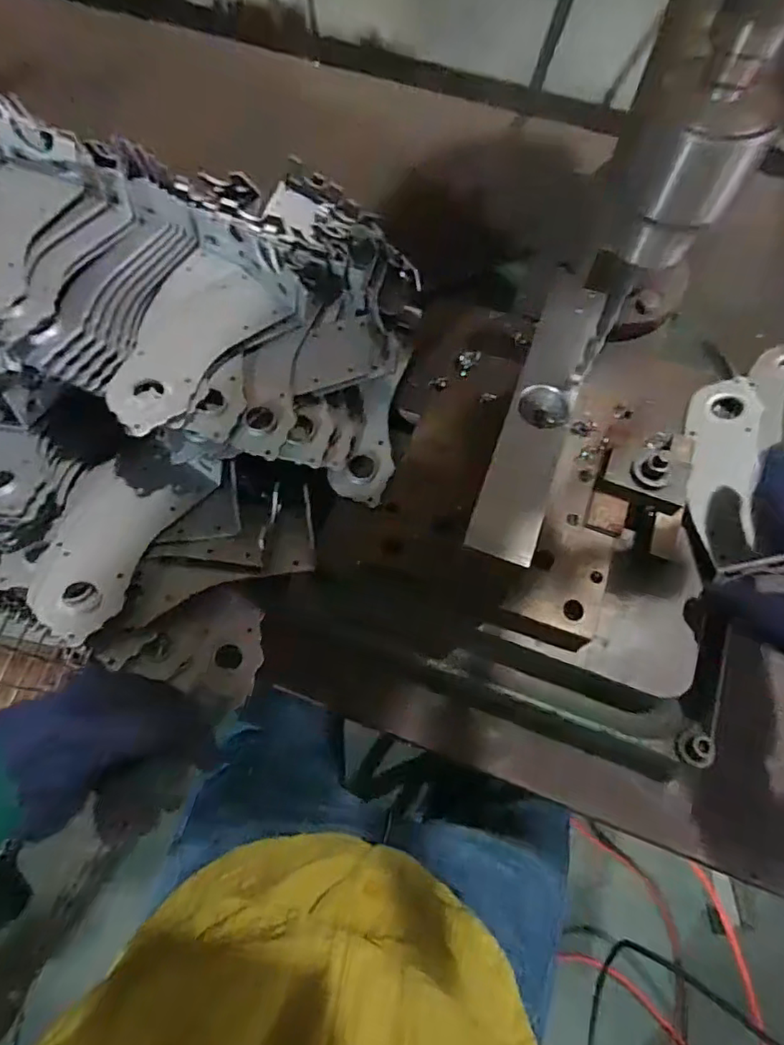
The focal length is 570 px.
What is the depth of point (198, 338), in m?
0.439
